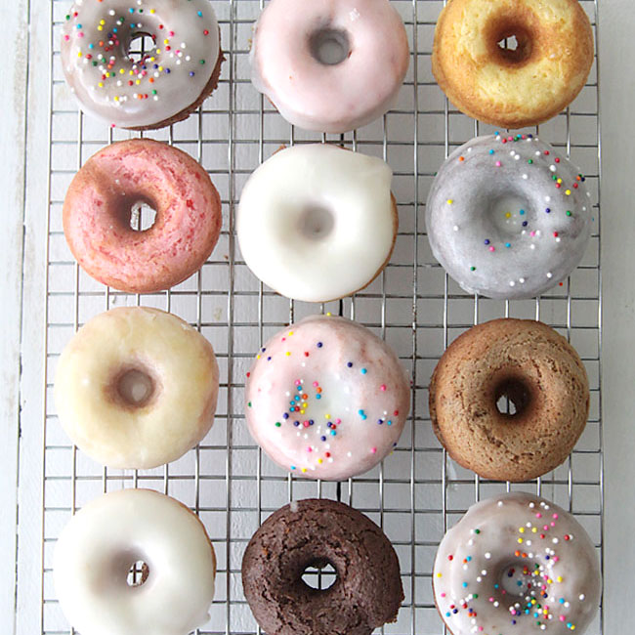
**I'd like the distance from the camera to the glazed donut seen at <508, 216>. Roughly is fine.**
54 centimetres

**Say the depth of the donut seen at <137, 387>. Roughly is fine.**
57 centimetres

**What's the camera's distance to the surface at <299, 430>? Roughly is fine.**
54 centimetres

